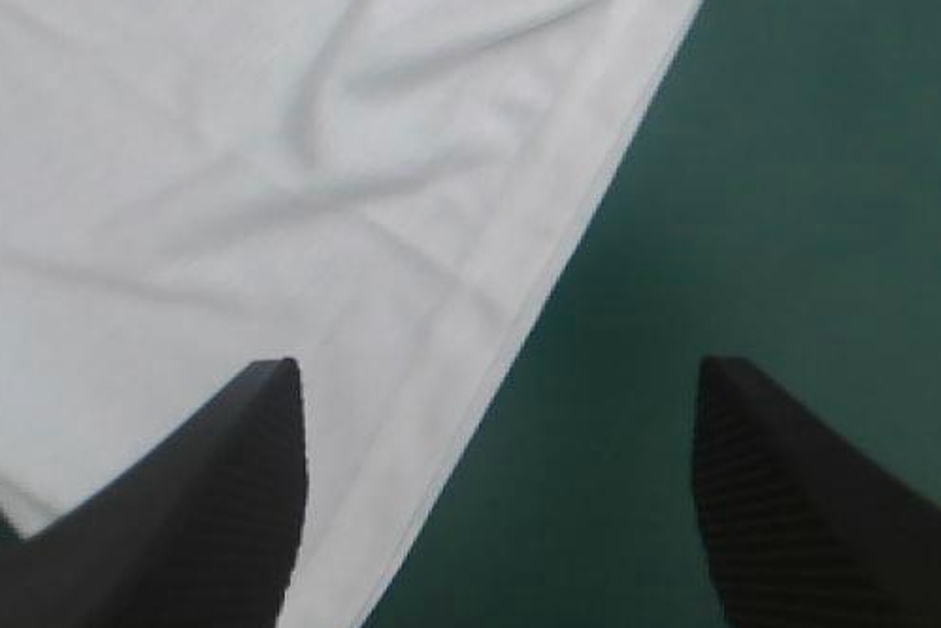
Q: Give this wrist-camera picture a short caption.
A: Wrinkled white fabric on green
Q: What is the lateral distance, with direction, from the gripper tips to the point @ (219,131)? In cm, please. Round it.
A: left: 9 centimeters
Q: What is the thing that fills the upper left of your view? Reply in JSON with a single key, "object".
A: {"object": "white cloth"}
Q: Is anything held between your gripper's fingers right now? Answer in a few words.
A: No, the fingers are open
